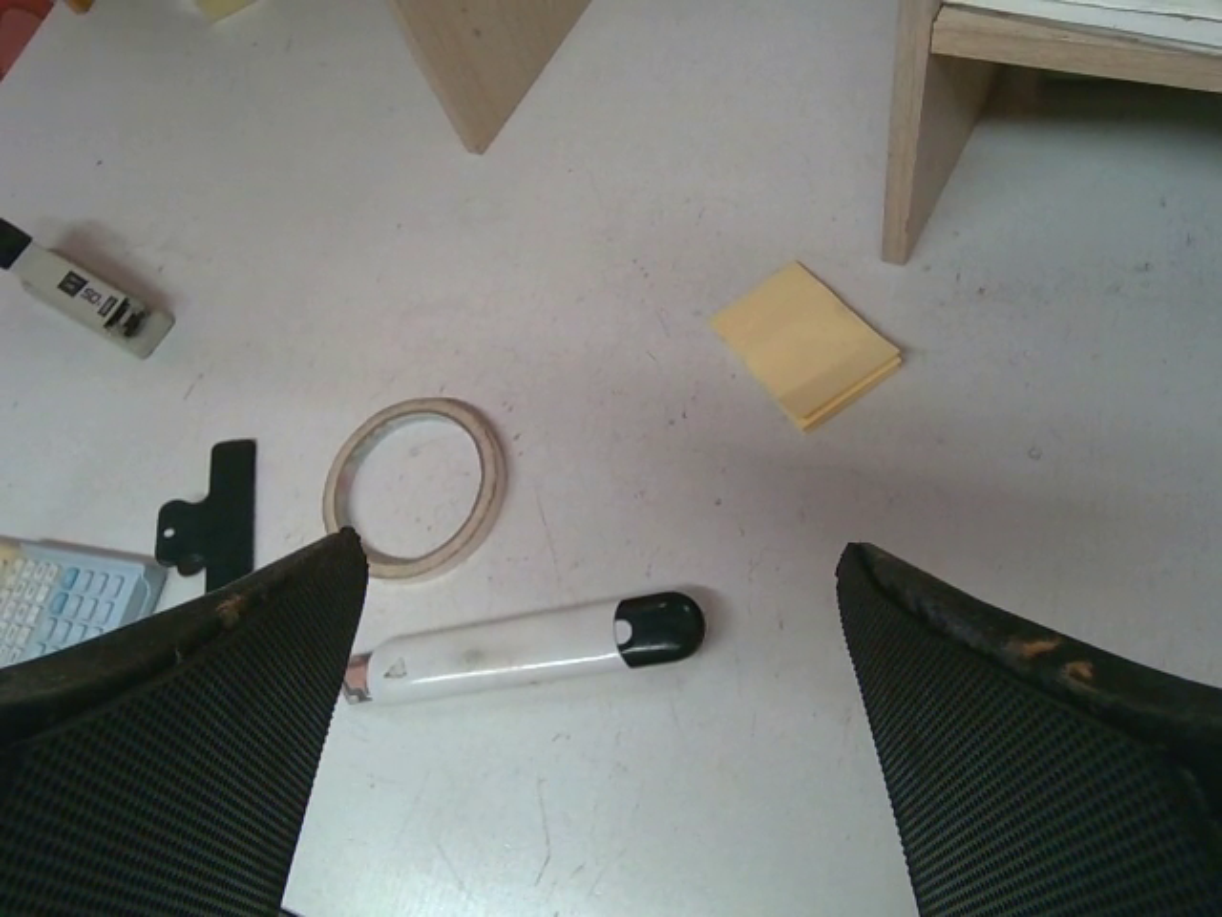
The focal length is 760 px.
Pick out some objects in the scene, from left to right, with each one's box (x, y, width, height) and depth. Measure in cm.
- white calculator: [0, 537, 166, 130], 38.5 cm
- white tube with black cap: [0, 220, 174, 139], 44.1 cm
- black plastic clip: [155, 439, 101, 153], 38.0 cm
- roll of tape: [323, 397, 183, 182], 37.3 cm
- white tube with black cap: [344, 592, 362, 113], 29.2 cm
- wooden shelf: [390, 0, 200, 153], 41.7 cm
- yellow sticky note pad: [712, 262, 189, 168], 33.2 cm

